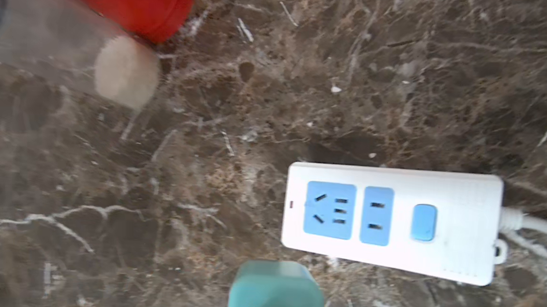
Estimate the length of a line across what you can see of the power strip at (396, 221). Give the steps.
Real size ~ 5.6 cm
Edge pixels: (391, 266), (402, 169)
Apparent size = sqrt((402 - 391)**2 + (266 - 169)**2) = 98 px
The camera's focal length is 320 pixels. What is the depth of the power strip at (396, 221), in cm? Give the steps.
Depth = focal length * real size / apparent size = 320 * 5.6 / 98 = 18.3 cm
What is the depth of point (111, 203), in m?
0.36
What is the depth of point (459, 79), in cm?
21.1
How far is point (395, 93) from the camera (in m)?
0.23
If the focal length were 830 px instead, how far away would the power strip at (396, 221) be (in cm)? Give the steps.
Depth = focal length * real size / apparent size = 830 * 5.6 / 98 = 47.4 cm
